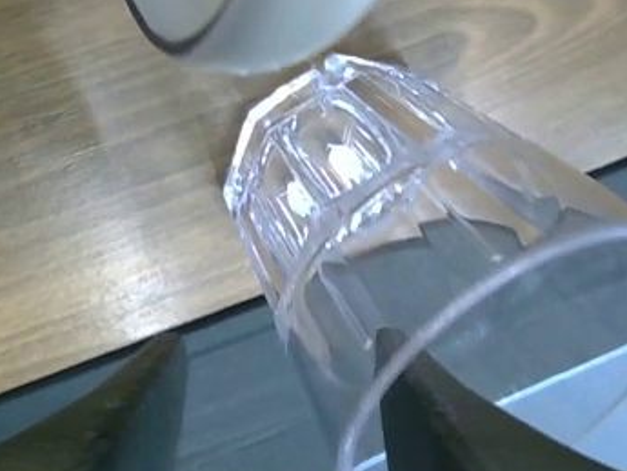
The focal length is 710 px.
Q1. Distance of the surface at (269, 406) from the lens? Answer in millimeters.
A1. 257 millimeters

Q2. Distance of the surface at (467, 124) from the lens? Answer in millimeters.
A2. 156 millimeters

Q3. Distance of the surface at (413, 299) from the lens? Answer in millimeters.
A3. 132 millimeters

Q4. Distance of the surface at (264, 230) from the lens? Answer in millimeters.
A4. 171 millimeters

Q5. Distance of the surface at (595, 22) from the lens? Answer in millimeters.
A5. 215 millimeters

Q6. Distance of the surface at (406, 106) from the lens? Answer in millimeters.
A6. 163 millimeters

